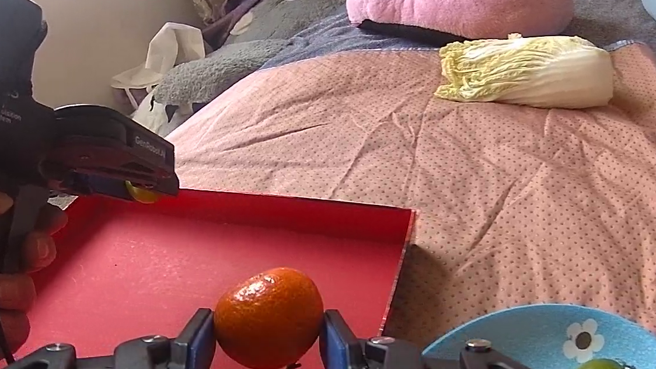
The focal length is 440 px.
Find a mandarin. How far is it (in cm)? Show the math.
Location: (267, 321)
Edge pixels: (221, 346), (320, 296)
Span in pixels = sqrt((320 - 221)**2 + (346 - 296)**2) = 111 px
Physical span ~ 3.4 cm
Depth = focal length * physical span / span in pixels = 440 * 3.4 / 111 = 13.5 cm
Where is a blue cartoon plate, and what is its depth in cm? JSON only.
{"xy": [552, 337], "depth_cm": 21.2}
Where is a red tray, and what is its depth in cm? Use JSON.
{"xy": [134, 269], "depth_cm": 36.6}
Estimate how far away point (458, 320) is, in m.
0.25
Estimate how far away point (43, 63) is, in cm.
114.3
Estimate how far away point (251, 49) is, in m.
1.03
